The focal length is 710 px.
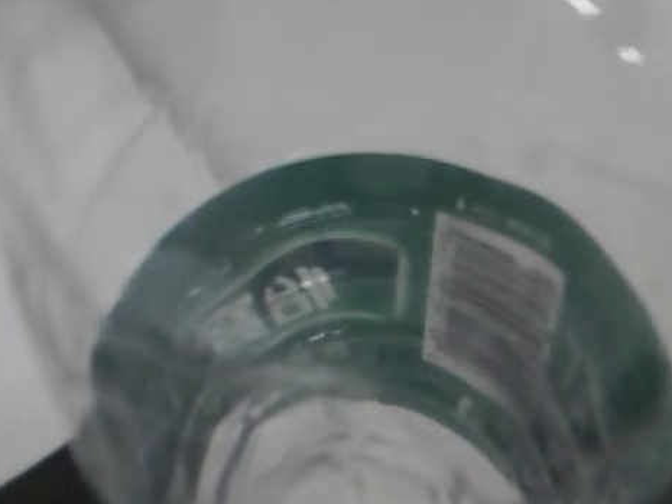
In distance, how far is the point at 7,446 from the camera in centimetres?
31.4

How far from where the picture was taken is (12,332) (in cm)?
36.6

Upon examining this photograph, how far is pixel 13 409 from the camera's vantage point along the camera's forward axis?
0.331 meters

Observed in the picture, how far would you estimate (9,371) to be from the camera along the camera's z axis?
1.134ft

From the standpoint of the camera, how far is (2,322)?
36.6cm

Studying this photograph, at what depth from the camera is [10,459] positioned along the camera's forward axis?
31.1 centimetres
